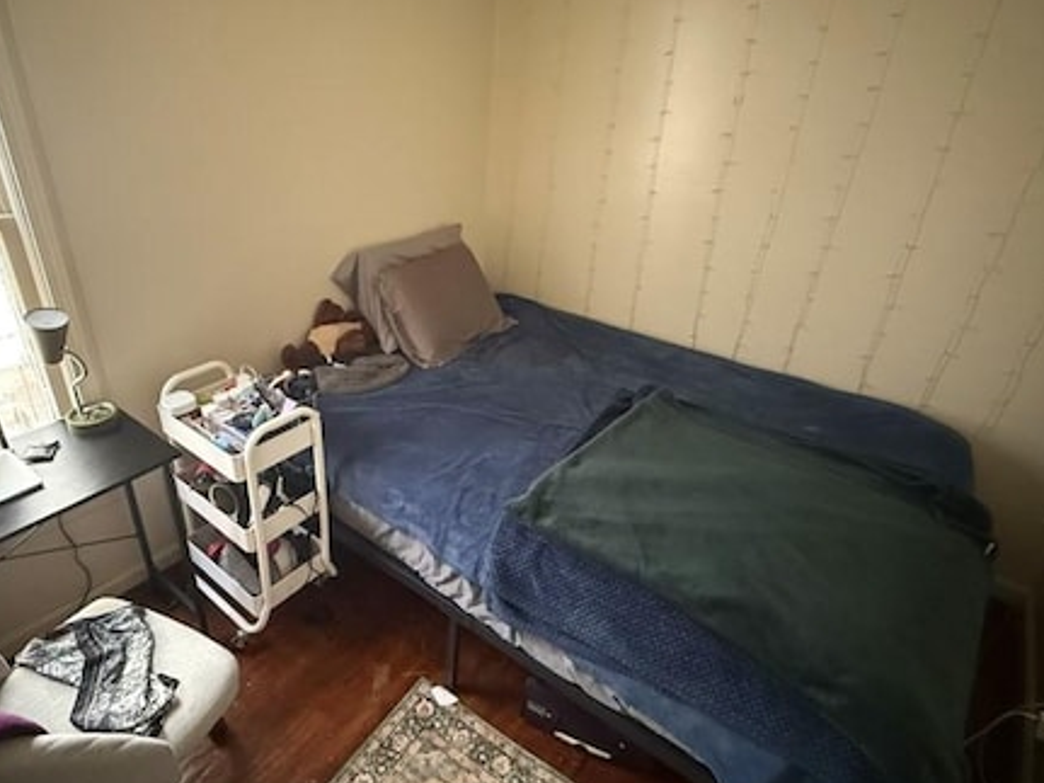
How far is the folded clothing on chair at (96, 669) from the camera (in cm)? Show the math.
Edge pixels: (15, 663), (155, 663)
Real size ≈ 28.7 cm
Size in the image = 155 - 15 = 140 px
Focal length ≈ 610 px
Depth = focal length × real size / size in the image = 610 × 28.7 / 140 = 125.0 cm
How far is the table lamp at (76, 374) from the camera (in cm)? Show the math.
Edge pixels: (47, 306), (98, 432)
Real size ≈ 35.8 cm
Size in the image = √((98 - 47)² + (432 - 306)²) = 136 px
Depth = focal length × real size / size in the image = 610 × 35.8 / 136 = 160.6 cm
